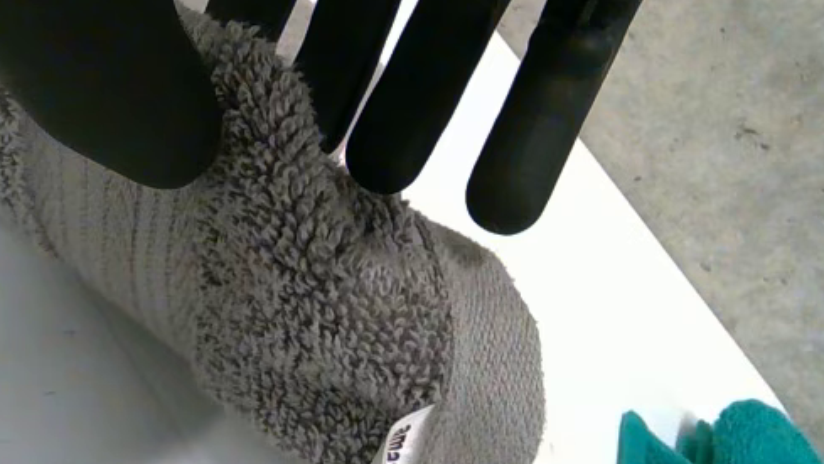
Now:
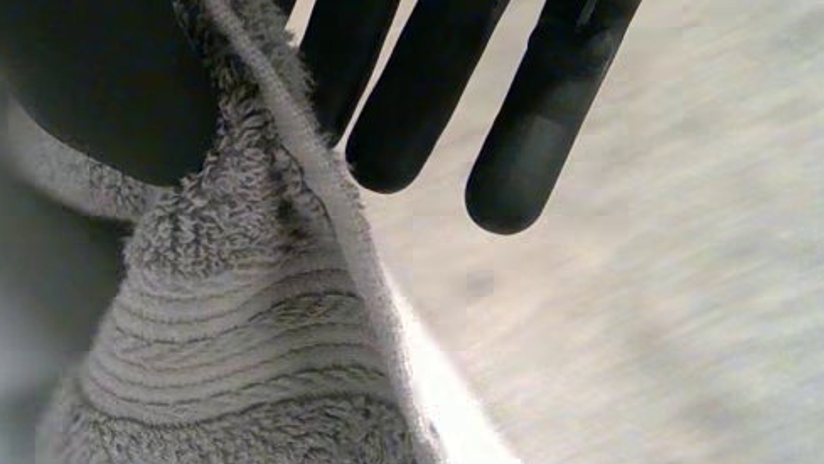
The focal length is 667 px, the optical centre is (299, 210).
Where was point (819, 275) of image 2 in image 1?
out of view
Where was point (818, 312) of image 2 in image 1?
out of view
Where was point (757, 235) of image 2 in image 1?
out of view
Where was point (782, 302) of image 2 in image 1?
out of view
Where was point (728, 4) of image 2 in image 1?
out of view
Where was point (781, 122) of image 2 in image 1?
out of view
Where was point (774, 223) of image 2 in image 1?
out of view
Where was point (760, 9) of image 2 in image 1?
out of view
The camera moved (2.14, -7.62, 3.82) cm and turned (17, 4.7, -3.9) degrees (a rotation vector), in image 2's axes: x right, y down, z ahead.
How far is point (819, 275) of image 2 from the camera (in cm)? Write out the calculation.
Same point in image 1: out of view, so can't triangulate
Depth ≈ 48.2 cm
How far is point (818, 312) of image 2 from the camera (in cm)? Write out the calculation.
Same point in image 1: out of view, so can't triangulate
Depth ≈ 48.1 cm
